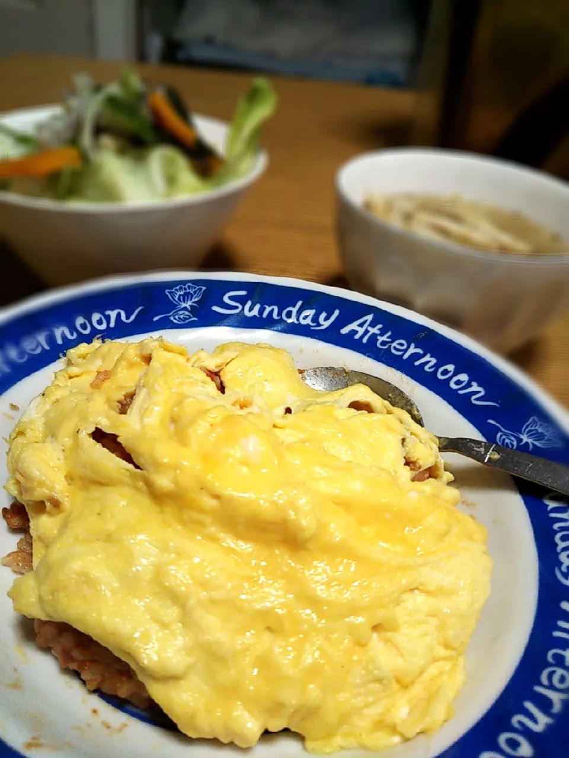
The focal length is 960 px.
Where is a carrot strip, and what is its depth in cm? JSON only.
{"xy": [181, 129], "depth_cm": 55.0}
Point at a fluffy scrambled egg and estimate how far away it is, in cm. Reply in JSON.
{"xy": [249, 543], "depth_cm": 28.6}
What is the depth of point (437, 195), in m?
0.527
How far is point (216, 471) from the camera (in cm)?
28.4
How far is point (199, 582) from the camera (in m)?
0.279
